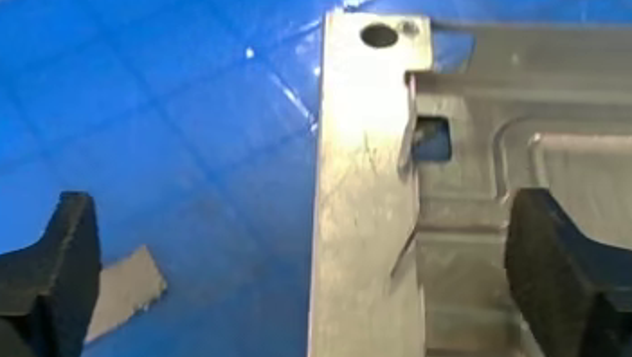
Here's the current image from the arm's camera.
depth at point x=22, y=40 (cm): 29.6
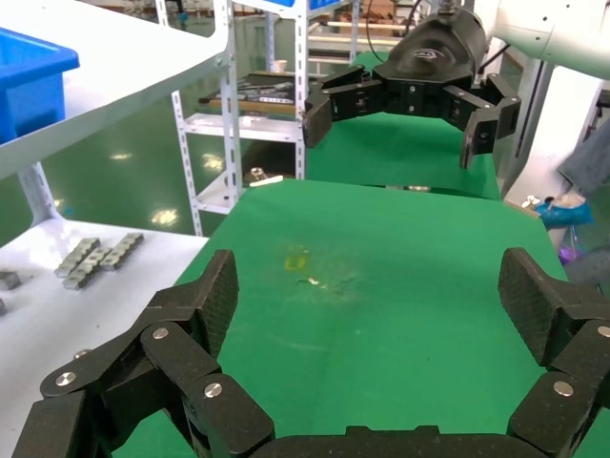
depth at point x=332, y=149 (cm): 135.1
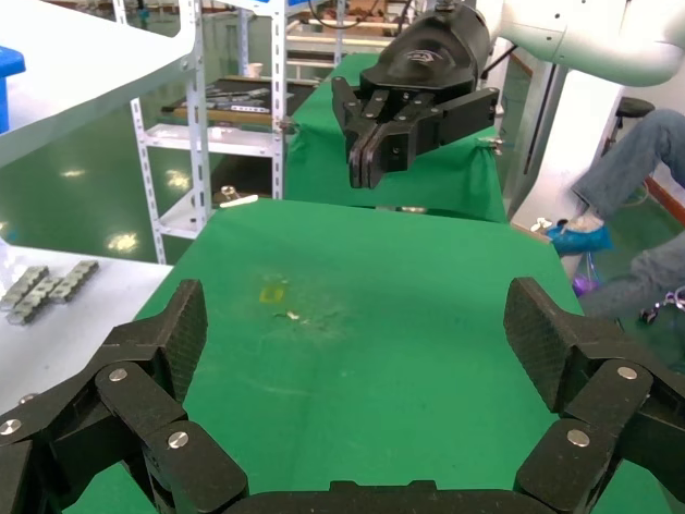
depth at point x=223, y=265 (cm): 67.8
